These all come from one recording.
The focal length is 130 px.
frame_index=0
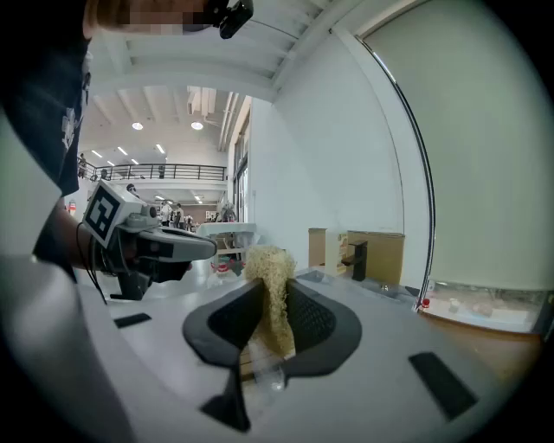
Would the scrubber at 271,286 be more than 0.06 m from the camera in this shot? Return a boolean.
true

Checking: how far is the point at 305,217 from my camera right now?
1.0 m

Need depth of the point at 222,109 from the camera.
3.4 m

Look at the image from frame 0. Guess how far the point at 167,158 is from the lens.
3.9 m

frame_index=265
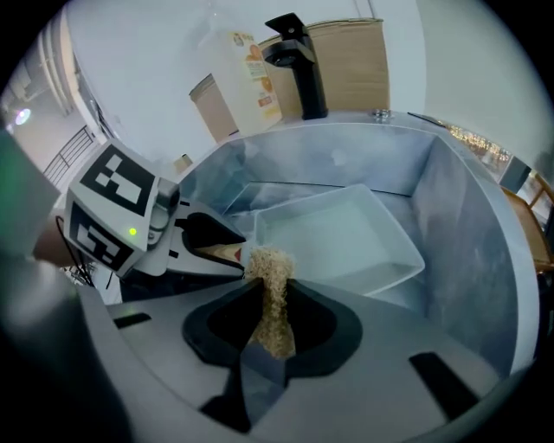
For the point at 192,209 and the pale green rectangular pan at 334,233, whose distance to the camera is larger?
the pale green rectangular pan at 334,233

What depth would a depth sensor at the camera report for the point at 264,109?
0.2 m

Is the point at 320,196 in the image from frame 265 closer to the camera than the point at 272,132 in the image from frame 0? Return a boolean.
true

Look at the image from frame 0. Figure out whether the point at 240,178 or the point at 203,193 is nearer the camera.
the point at 240,178

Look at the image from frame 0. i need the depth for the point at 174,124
3.4 m

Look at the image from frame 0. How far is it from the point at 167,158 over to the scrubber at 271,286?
6.2 m

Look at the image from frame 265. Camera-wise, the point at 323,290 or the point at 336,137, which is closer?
the point at 323,290

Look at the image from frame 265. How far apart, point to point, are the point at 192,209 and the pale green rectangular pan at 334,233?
0.2 m

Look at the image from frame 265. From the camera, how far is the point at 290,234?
0.2 m

